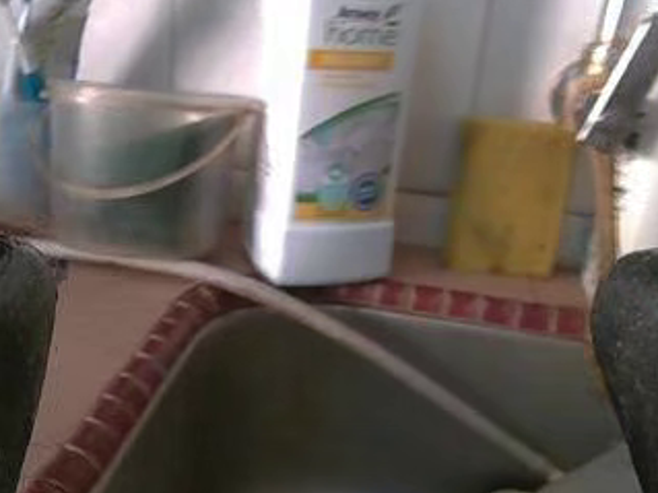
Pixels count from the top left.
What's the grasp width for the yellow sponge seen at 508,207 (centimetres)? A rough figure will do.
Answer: 6 cm.
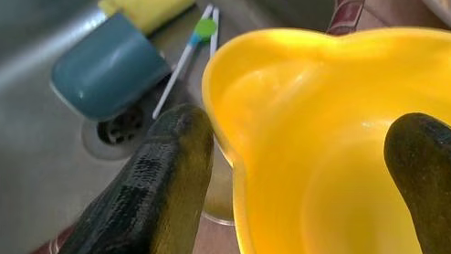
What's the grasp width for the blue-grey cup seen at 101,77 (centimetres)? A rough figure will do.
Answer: 9 cm.
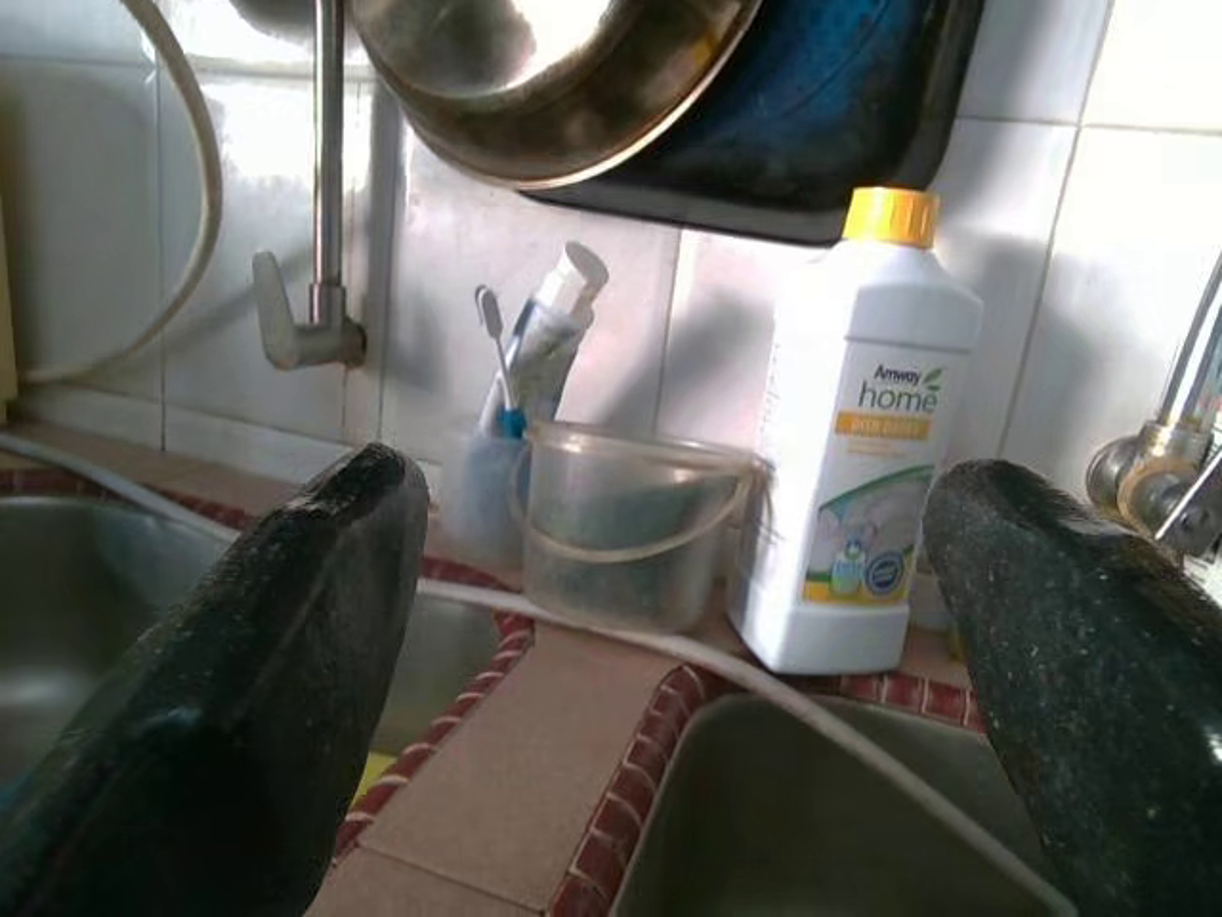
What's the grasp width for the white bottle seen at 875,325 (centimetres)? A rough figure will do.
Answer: 8 cm.
